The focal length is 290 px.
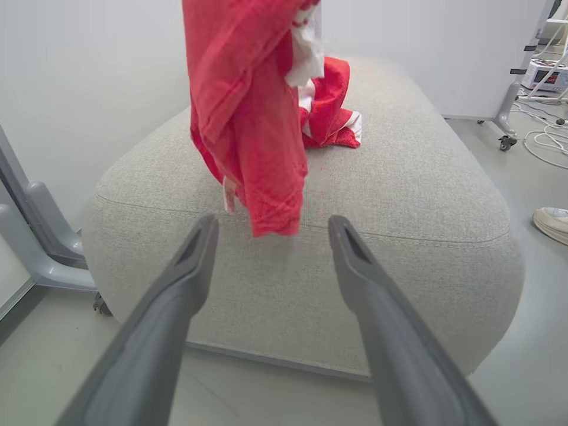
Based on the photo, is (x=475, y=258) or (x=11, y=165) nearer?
(x=475, y=258)

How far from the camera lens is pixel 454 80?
4.153 ft

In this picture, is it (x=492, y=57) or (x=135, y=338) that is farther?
(x=492, y=57)

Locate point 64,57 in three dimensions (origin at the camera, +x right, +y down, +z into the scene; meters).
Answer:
(-0.462, -0.328, 0.576)

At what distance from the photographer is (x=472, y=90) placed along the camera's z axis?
1.291 metres

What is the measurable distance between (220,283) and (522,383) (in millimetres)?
546

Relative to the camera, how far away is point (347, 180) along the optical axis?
331mm

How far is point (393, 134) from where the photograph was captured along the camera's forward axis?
41.3 centimetres

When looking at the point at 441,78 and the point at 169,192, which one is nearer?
the point at 169,192

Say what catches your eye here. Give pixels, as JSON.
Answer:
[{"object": "red garment", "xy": [247, 118]}]

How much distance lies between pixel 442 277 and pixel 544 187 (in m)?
1.053

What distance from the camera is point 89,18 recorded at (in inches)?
24.41

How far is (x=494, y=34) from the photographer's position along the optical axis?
1.134m

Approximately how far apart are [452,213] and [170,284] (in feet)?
0.999

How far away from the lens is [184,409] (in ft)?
1.516

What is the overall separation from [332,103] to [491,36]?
1.291 metres

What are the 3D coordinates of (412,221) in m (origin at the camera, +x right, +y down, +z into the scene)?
(0.132, 0.009, 0.297)

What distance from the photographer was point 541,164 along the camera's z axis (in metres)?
1.139
